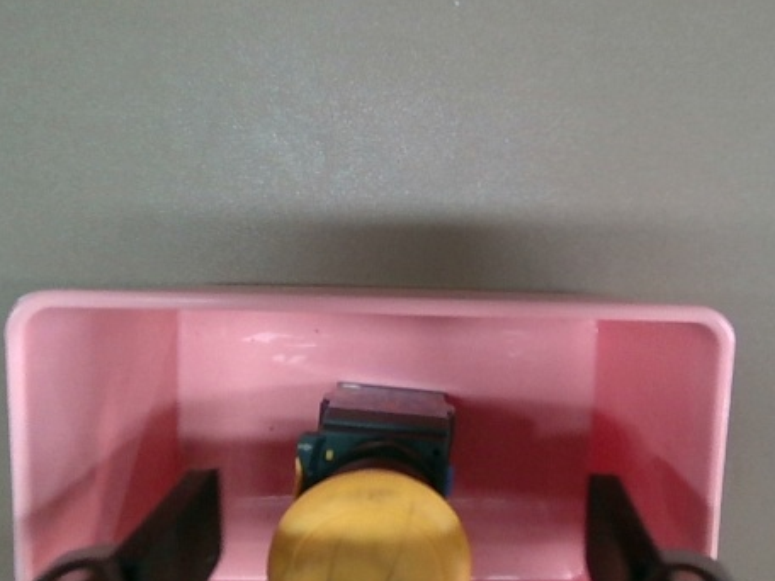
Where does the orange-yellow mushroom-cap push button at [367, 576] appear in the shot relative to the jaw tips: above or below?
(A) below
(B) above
A
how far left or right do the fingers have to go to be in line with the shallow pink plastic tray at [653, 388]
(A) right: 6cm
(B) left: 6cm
A
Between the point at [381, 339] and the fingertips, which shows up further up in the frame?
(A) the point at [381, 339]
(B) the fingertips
A
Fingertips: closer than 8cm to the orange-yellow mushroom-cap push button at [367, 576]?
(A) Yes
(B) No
A
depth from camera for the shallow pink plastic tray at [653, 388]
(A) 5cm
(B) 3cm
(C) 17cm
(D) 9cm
C
